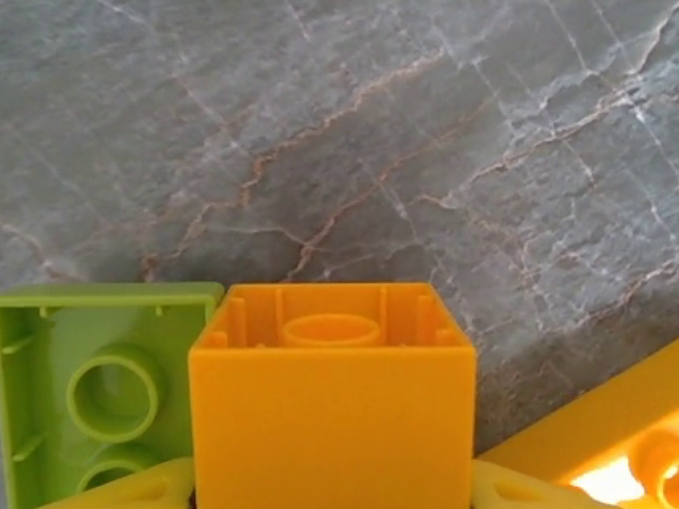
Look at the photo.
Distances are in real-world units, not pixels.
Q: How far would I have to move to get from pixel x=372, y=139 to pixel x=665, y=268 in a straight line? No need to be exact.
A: Around 5 centimetres.
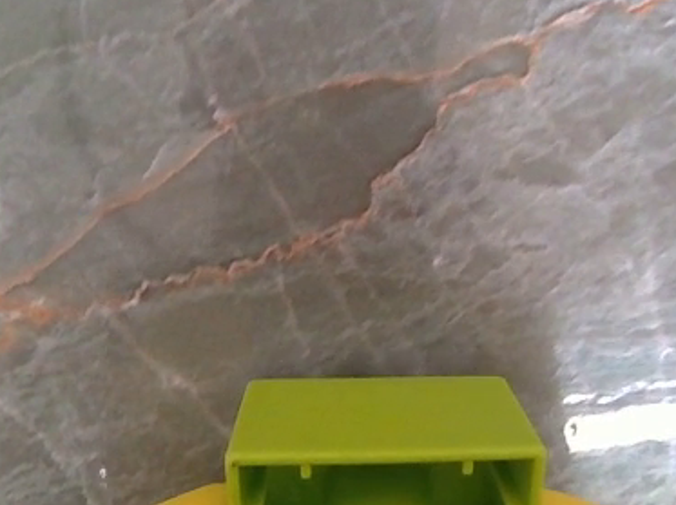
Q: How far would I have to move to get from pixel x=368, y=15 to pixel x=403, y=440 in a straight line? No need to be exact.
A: Around 5 centimetres.
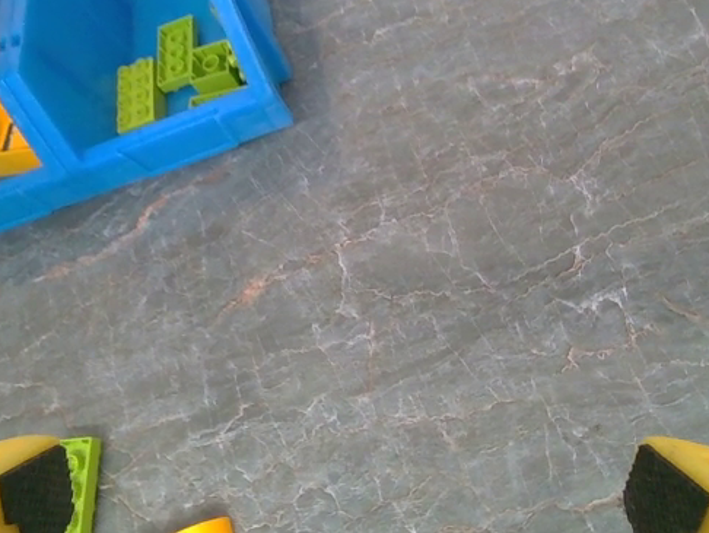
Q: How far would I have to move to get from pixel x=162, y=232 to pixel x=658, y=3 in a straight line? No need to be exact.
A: Around 36 centimetres.
